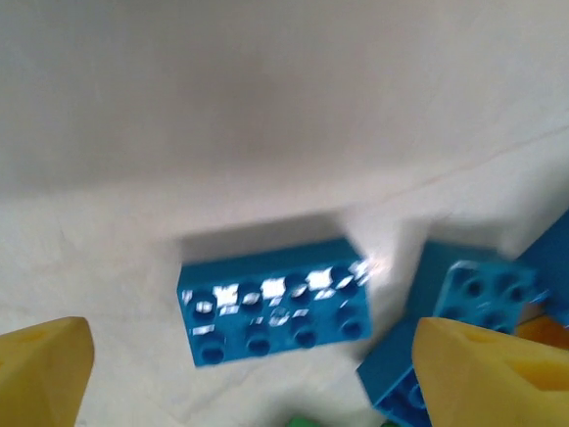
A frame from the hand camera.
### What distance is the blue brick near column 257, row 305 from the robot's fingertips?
~0.038 m

